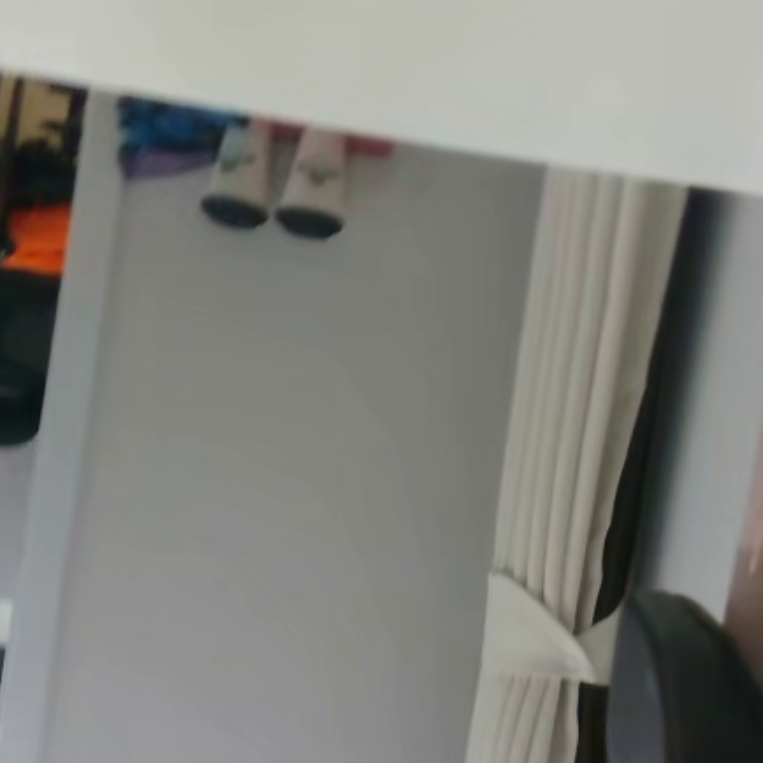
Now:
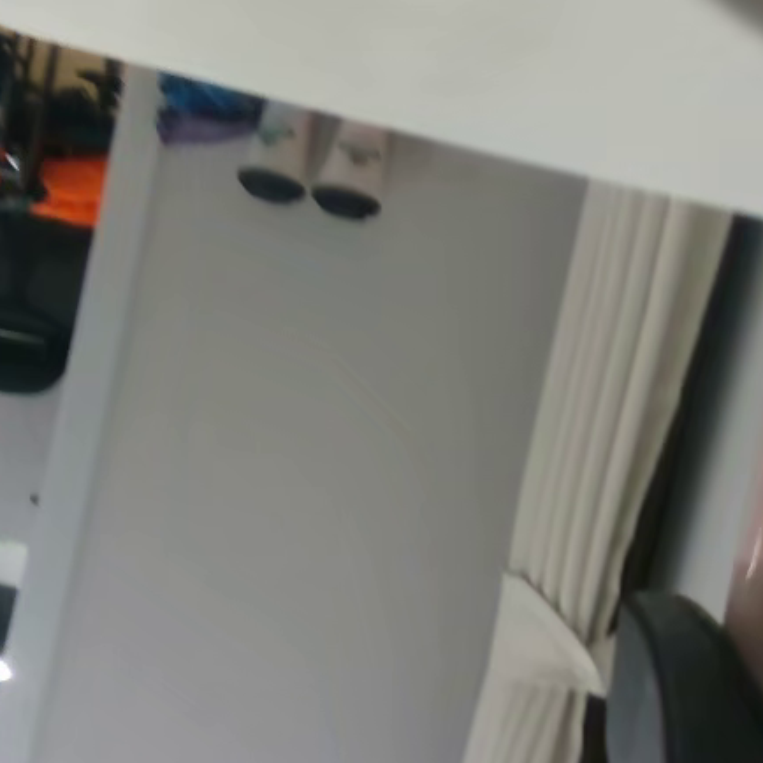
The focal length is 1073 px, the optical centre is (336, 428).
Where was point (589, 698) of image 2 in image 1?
[582, 688]
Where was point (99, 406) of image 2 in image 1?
[78, 441]
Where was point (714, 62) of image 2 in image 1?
[625, 12]
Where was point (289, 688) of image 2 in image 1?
[286, 706]
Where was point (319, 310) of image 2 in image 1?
[289, 330]
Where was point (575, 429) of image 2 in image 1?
[548, 425]
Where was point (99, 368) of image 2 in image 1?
[76, 402]
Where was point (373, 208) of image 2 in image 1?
[337, 226]
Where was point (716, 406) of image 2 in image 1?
[682, 390]
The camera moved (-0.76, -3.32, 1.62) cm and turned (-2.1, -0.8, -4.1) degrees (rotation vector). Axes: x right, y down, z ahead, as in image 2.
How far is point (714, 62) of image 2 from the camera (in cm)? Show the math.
Same point in image 1: (625, 12)
Lens distortion: small
Without the rotation = (625, 12) rotated by (2.1, 0.8, 4.1) degrees = (677, -13)
Shift in y = -13 − 62 = -75 px
Pixels from centre = -13 − 428 = -441 px
Depth = (focal length × move down − pixels from centre × move ahead) ÷ shift = (1073 × (-3.32) − (-441) × 1.62) ÷ (-75) = (-3562.36 − (-714.42)) ÷ (-75) = -2847.94 ÷ (-75) = 38.0 cm
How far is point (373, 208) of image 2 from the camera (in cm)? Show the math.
Same point in image 1: (337, 226)
Lens distortion: small
Without the rotation = (337, 226) rotated by (2.1, 0.8, 4.1) degrees = (368, 186)
Shift in y = 186 − 208 = -22 px
Pixels from centre = 186 − 428 = -242 px
Depth = (focal length × move down − pixels from centre × move ahead) ÷ shift = (1073 × (-3.32) − (-242) × 1.62) ÷ (-22) = (-3562.36 − (-392.04)) ÷ (-22) = -3170.32 ÷ (-22) = 144.1 cm
